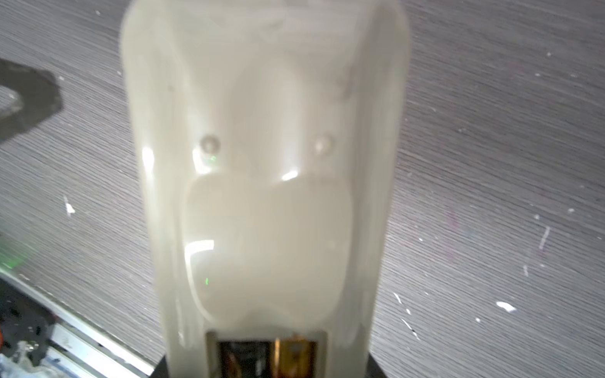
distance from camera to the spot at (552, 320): 22.9 cm
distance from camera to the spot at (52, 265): 25.4 cm
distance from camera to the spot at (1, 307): 24.9 cm
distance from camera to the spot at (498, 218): 22.5 cm
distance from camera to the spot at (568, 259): 22.5 cm
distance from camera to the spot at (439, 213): 22.7 cm
